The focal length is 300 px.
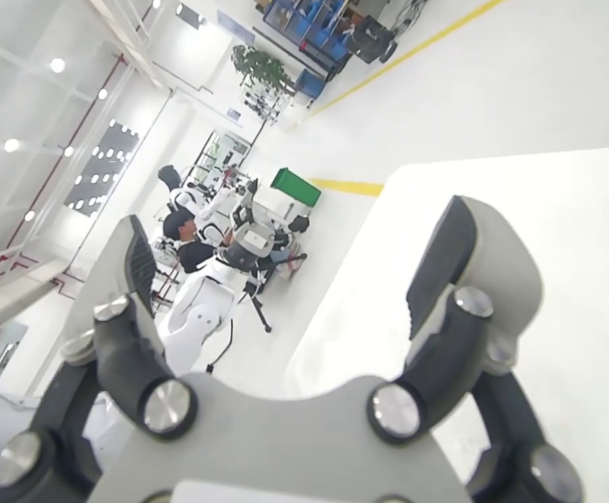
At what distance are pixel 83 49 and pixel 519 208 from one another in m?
8.521

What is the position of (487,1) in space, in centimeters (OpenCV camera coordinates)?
(130.2, -177.5, 192.2)

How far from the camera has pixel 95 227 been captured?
6.995 meters

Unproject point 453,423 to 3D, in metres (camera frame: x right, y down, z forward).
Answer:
(0.166, 0.187, 0.398)

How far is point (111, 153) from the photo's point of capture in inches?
262.41

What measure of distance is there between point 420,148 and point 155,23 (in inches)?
299.43

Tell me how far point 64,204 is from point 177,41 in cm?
481.1

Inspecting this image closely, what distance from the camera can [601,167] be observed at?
35.7 centimetres

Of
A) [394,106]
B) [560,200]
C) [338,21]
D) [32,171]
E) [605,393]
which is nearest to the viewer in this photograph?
[605,393]

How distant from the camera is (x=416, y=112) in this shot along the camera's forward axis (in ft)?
7.004

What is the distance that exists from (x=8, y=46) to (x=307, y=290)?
6.888 meters

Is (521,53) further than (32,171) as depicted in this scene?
No

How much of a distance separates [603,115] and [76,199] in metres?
8.726

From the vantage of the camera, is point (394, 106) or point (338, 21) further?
point (338, 21)

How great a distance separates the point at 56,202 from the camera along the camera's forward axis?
6645 millimetres

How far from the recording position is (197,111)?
687.5 centimetres

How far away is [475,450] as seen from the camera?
0.369 metres

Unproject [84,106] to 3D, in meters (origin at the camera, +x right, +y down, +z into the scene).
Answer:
(-5.169, -3.377, 6.137)

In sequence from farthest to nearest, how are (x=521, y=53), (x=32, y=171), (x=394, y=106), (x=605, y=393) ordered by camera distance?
(x=32, y=171) → (x=394, y=106) → (x=521, y=53) → (x=605, y=393)

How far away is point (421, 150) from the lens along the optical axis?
1.890m

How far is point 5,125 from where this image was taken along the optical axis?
5074mm

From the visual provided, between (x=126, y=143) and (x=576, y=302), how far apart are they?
8.353 metres
